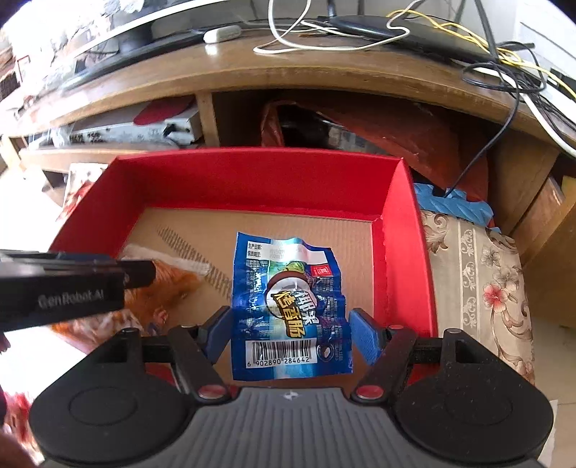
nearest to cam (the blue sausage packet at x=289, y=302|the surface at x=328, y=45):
The blue sausage packet at x=289, y=302
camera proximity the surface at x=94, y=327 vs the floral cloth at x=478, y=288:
The surface at x=94, y=327
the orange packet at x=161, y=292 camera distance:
7.2 inches
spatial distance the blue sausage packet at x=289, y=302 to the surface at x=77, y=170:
16.4 inches
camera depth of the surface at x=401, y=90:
6.9 inches
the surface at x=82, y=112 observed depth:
8.8 inches
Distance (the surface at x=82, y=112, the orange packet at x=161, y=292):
10.2 inches
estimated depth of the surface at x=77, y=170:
12.5 inches
